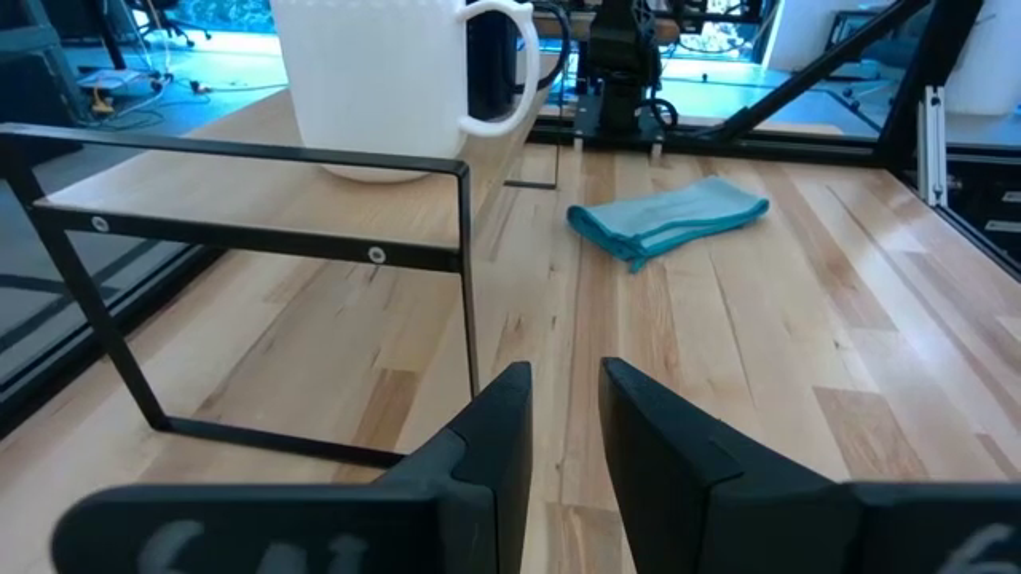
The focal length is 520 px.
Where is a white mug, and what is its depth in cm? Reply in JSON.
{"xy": [374, 50], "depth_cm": 20.9}
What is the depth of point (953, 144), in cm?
70.8
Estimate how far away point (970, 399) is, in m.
0.35
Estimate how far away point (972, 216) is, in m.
0.71
